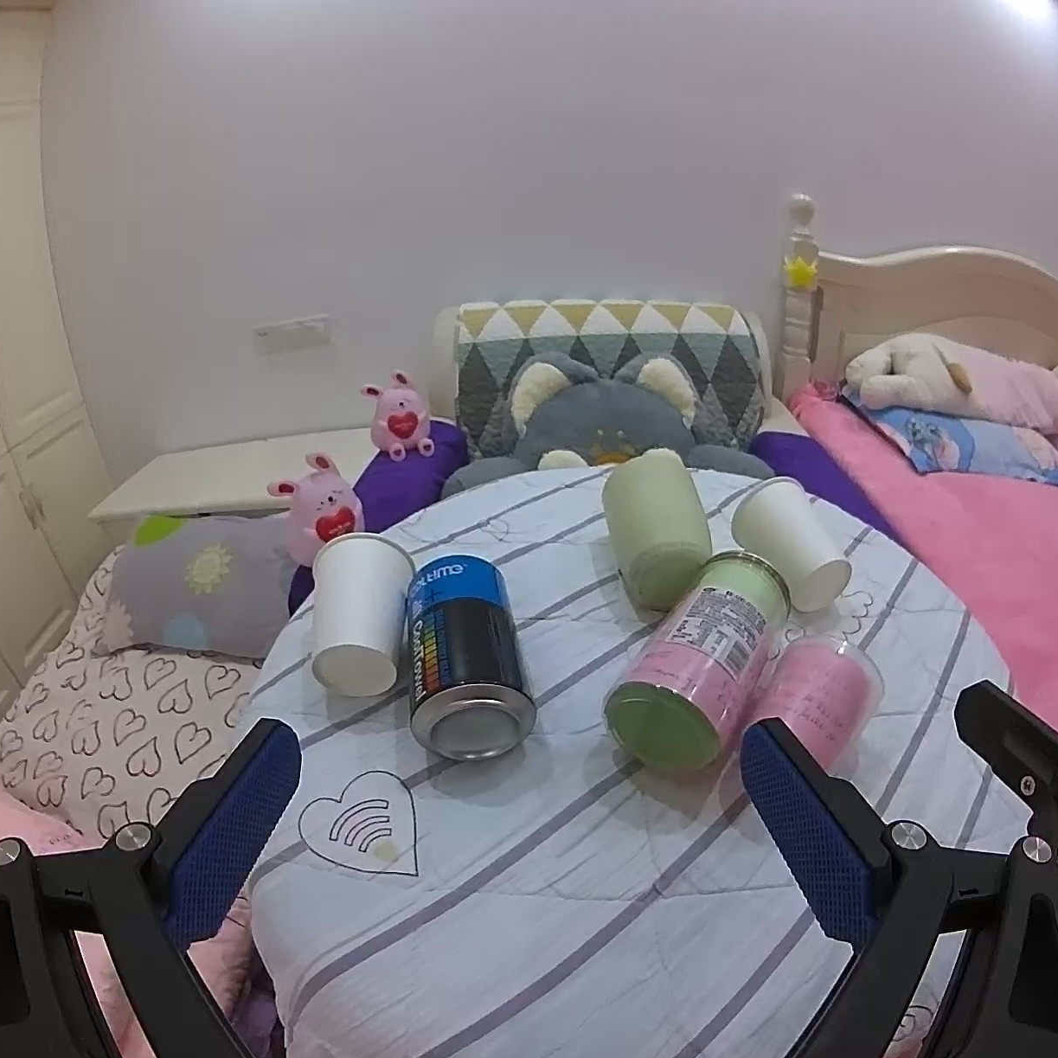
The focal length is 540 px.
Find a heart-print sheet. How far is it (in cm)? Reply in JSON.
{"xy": [98, 743], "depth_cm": 76.3}
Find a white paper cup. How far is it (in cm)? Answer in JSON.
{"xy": [362, 575], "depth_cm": 32.1}
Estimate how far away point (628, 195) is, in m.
0.97
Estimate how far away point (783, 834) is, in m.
0.09
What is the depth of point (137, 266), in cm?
109.8
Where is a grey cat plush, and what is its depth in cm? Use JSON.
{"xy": [573, 415], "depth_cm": 96.1}
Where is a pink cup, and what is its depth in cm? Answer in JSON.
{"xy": [823, 689], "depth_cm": 22.8}
